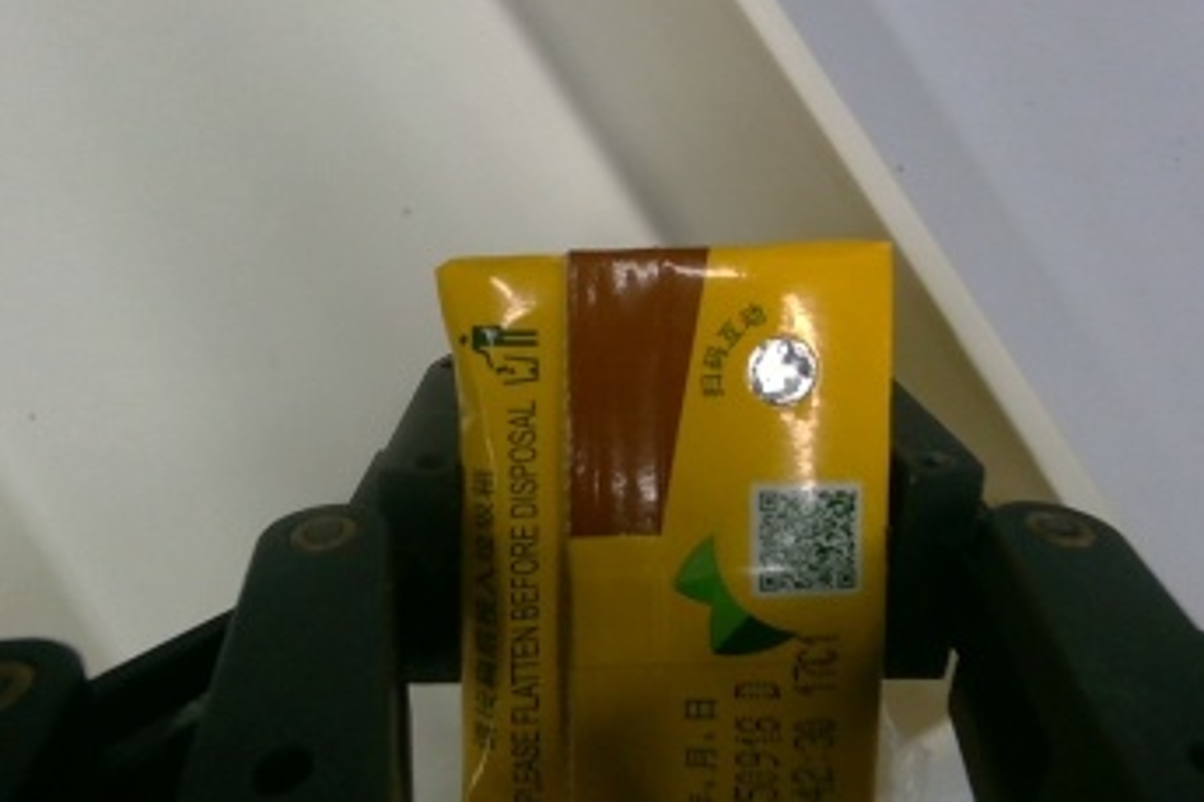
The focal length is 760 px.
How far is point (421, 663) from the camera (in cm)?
7.9
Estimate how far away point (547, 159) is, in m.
0.18
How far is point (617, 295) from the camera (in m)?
0.07
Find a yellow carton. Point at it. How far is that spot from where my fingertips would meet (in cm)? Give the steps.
Where the fingertips would meet: pixel (664, 425), depth ≈ 11.2 cm
Yellow carton: pixel (673, 593), depth ≈ 7.5 cm
Ahead = object depth - fingertip depth = 7.5 - 11.2 = -3.7 cm
Right of the fingertips ≈ -0.2 cm
Down from the fingertips ≈ 1.5 cm
Distance = √(ahead² + right² + down²) = √((-3.7)² + (-0.2)² + 1.5²) = 4.0 cm
